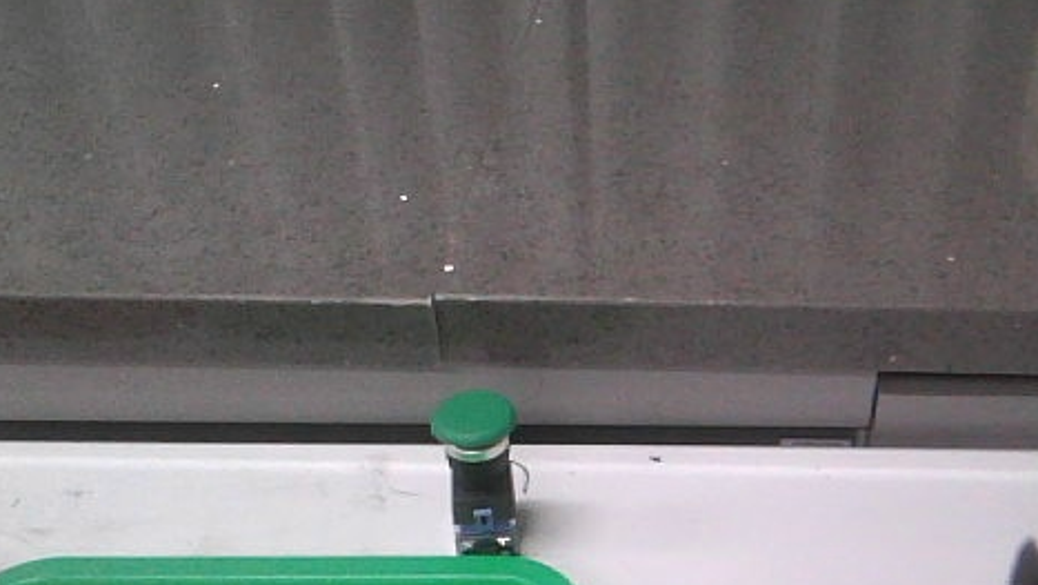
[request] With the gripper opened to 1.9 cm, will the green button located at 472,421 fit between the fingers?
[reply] nope
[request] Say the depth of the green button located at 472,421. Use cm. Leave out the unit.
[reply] 49.1
